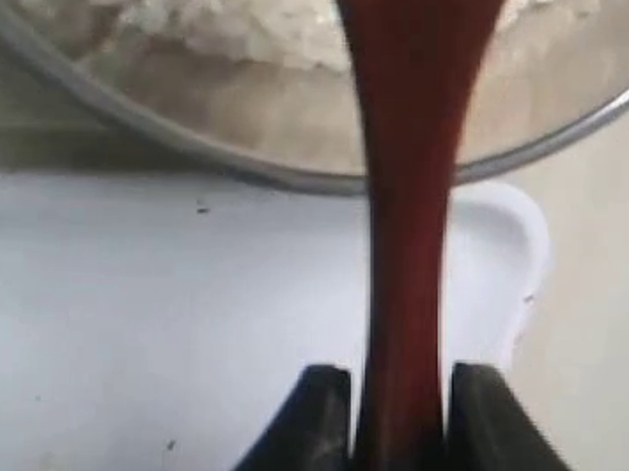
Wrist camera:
### Please determine whether the spoon near (404, 162) is closer to the camera than the surface at (534, 34).
yes

### Find the distance between the surface at (376, 130) and the camera.
8.5 centimetres

### Please tell me whether the surface at (295, 91) or the surface at (422, 339) is farther from the camera.
the surface at (295, 91)

### Which is the far one, the surface at (236, 431) or the surface at (61, 298)?
the surface at (236, 431)

